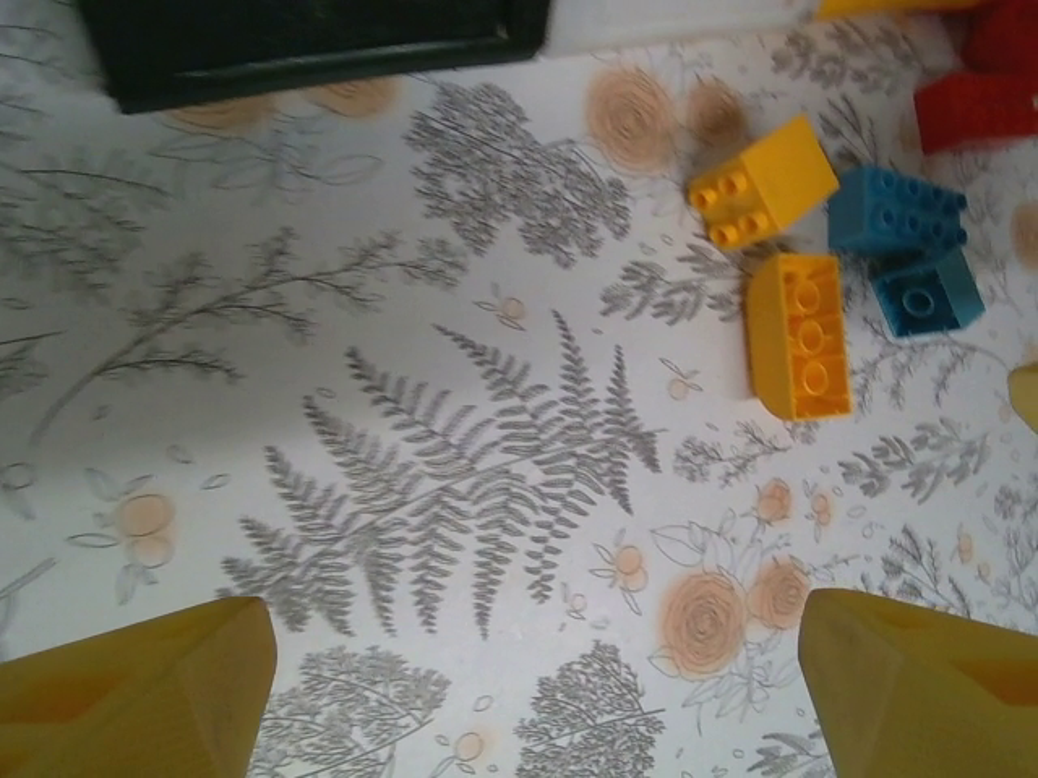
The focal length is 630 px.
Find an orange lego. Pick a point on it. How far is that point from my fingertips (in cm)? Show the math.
Where the fingertips would meet: pixel (536, 621), depth ≈ 9.4 cm
Orange lego: pixel (795, 303), depth ≈ 24.3 cm
Forward = object depth − fingertip depth = 24.3 − 9.4 = 14.9 cm
Right of the fingertips ≈ 10.3 cm
Down from the fingertips ≈ -6.8 cm
Distance = √(forward² + right² + down²) = √(14.9² + 10.3² + (-6.8)²) = 19.3 cm
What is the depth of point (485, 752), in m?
0.204
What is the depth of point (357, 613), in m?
0.191
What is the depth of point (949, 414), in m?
0.308
